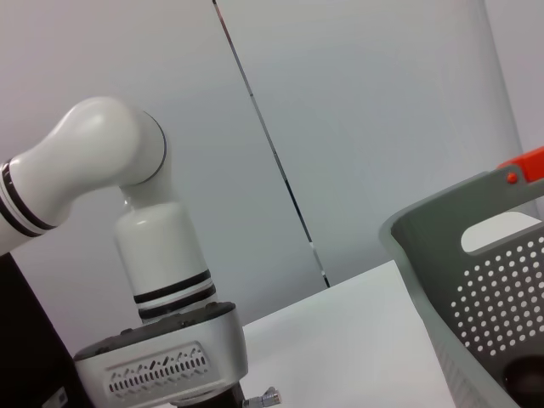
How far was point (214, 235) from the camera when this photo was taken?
76.7cm

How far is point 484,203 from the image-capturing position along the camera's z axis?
43.4 cm

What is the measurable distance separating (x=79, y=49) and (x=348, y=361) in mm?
515

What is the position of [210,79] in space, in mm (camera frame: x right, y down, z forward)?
(-91, -175, 705)

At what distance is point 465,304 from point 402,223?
98 mm

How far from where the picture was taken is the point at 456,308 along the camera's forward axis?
1.465ft

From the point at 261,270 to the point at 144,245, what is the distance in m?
0.42

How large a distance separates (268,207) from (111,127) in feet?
1.40

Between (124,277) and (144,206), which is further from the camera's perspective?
(124,277)

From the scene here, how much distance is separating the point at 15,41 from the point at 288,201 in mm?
420

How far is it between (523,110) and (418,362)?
390 millimetres

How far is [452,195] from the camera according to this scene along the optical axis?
0.43 meters

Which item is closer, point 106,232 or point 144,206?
point 144,206

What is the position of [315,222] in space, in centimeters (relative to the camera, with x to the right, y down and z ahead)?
(6.0, 2.3, 78.9)

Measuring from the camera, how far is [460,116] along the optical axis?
764 mm

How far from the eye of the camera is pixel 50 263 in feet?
2.41

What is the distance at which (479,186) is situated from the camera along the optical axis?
430 mm

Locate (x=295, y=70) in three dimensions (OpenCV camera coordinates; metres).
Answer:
(0.026, -0.191, 0.717)

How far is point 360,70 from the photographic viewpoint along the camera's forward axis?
0.73 meters

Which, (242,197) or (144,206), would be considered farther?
(242,197)

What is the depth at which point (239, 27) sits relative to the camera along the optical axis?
27.12 inches
